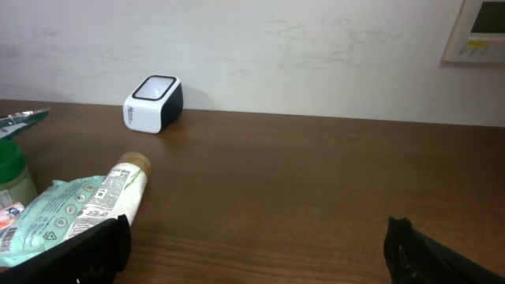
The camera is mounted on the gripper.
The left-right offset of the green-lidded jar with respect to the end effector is 0.278 m left.
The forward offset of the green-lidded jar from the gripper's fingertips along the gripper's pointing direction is 0.177 m.
